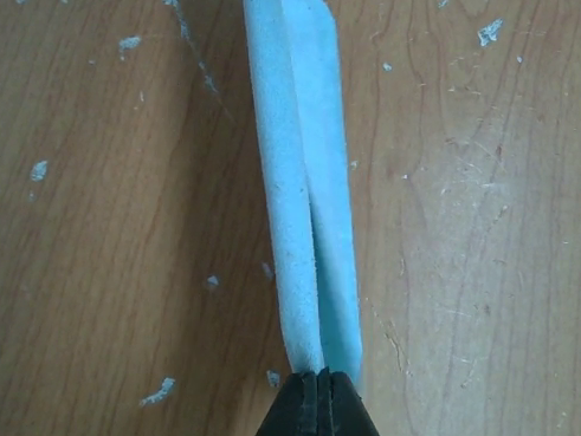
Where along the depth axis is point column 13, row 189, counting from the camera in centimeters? 13.6 cm
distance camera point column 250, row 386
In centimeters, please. 13.1 cm
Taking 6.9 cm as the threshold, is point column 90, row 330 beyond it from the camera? Yes
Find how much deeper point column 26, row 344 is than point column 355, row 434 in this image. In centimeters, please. 6.2 cm
